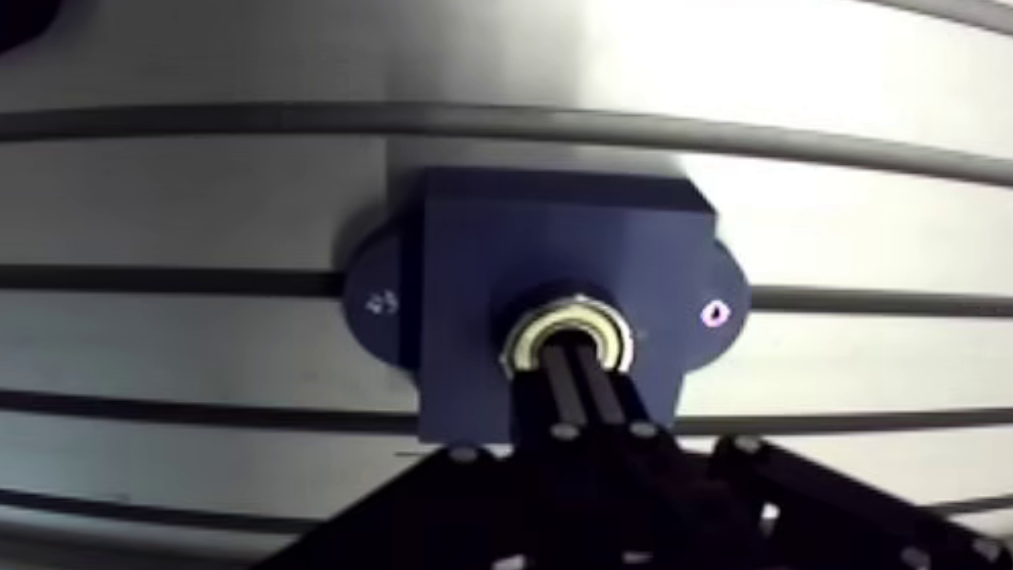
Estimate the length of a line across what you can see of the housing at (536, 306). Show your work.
Real size ≈ 11.8 cm
Opposite edges: (344, 306), (748, 306)
Size in the image = 748 − 344 = 404 px
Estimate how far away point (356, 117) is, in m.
0.209
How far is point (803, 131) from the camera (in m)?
0.208
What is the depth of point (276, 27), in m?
0.192
